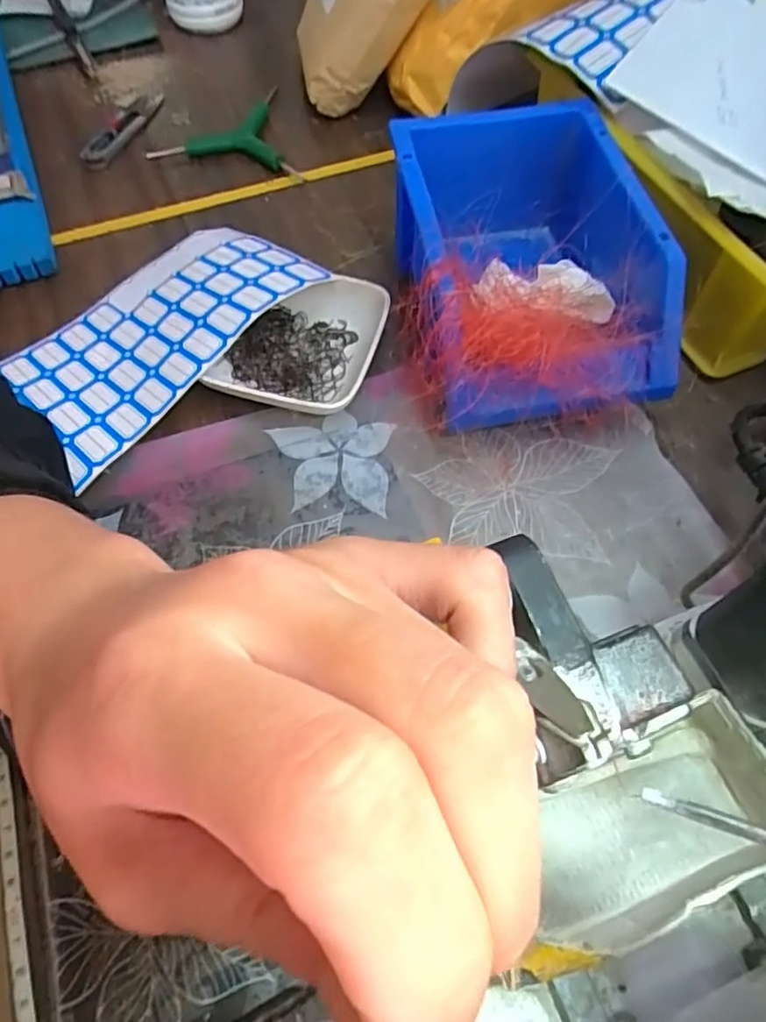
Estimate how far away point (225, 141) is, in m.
0.46
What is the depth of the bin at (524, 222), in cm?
34.5
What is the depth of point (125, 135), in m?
0.47
